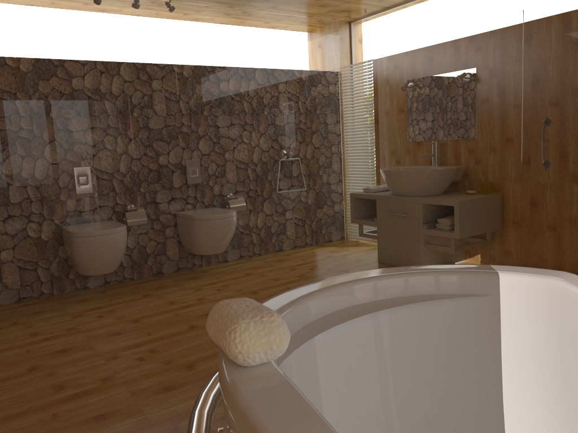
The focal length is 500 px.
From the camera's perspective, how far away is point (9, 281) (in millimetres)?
3527

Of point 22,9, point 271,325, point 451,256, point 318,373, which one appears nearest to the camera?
point 271,325

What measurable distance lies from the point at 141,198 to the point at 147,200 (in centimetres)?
5

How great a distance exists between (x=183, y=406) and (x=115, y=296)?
1.82 m

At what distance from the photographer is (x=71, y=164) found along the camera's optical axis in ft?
12.1

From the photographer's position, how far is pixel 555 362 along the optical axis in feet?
3.61

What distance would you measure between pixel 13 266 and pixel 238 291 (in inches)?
62.9

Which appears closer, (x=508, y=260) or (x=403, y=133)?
(x=508, y=260)

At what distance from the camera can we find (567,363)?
108 cm

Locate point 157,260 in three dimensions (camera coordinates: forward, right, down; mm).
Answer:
(4115, -1079, 364)

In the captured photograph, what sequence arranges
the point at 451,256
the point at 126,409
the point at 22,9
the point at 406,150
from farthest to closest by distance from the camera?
the point at 406,150 → the point at 451,256 → the point at 22,9 → the point at 126,409

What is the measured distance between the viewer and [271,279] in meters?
3.82

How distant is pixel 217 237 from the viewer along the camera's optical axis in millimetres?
3896

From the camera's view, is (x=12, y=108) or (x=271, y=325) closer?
(x=271, y=325)

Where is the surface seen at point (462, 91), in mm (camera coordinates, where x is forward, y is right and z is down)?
(3865, 1336, -970)

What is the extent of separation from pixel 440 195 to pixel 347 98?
1637mm

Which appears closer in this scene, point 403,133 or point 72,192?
point 72,192

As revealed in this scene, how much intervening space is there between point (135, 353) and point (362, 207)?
2.47 metres

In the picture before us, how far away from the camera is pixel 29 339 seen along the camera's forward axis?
9.30ft

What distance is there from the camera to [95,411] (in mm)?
1997

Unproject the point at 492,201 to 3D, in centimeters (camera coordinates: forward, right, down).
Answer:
(364, 148, -11)

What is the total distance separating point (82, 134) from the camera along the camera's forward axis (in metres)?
3.71

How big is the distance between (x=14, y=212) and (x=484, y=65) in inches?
139
